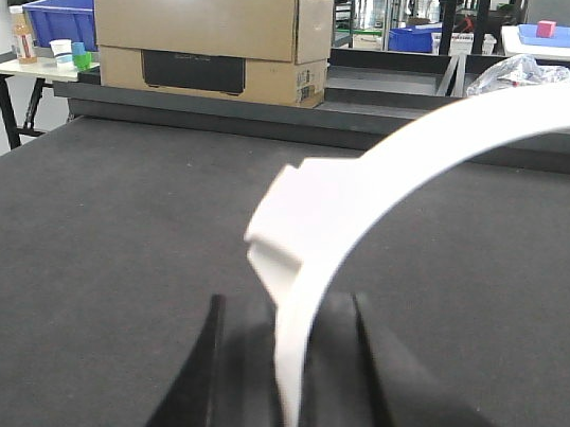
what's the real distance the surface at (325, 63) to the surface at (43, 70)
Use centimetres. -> 103.1 centimetres
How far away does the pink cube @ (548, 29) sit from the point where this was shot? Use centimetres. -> 203.6 centimetres, roughly.
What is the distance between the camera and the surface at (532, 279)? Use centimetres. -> That's 67.4 centimetres.
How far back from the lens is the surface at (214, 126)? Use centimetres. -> 111.7 centimetres, roughly.
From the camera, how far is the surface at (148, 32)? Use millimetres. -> The depth is 1091 millimetres.
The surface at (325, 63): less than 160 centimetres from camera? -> Yep
